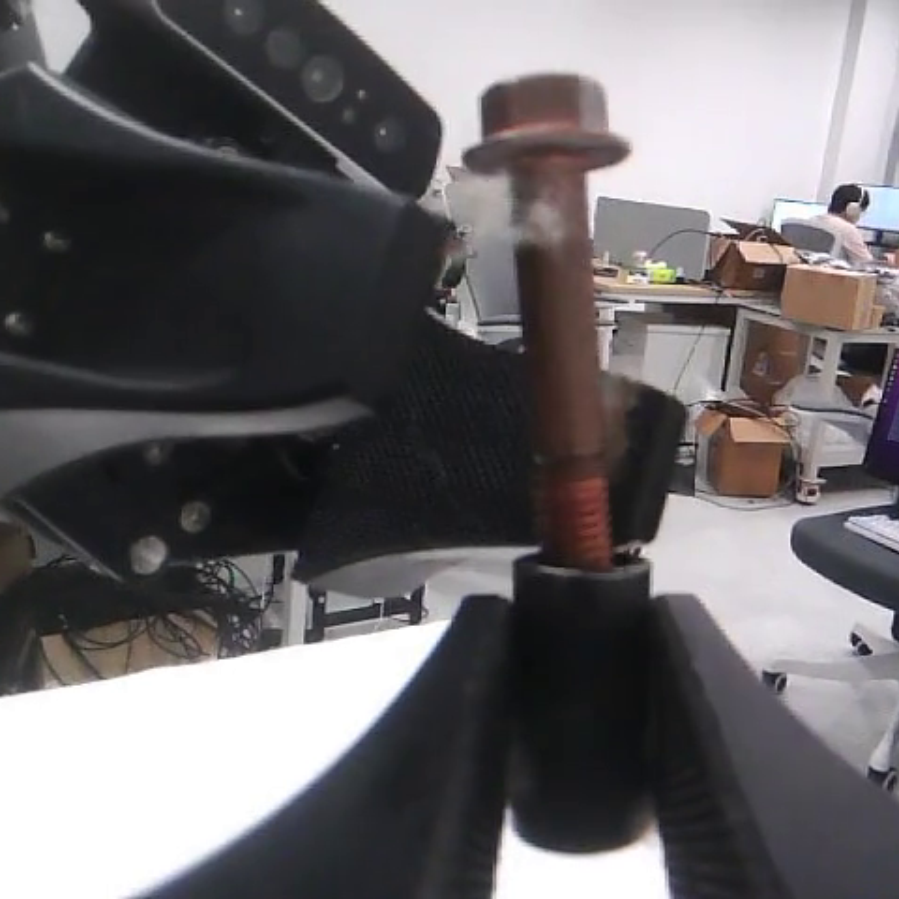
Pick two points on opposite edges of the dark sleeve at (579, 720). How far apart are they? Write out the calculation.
Real size ≈ 3.2 cm
Edges: (579, 572), (579, 853)
Size in the image = 853 - 572 = 281 px
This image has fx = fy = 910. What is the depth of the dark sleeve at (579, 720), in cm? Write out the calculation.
Distance = focal length * real size / size in the image = 910 * 3.2 / 281 = 10.4 cm
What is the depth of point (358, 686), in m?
0.68
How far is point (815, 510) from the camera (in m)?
3.18
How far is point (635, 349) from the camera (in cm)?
356.6
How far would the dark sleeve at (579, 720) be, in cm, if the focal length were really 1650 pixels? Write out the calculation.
Distance = focal length * real size / size in the image = 1650 * 3.2 / 281 = 18.8 cm
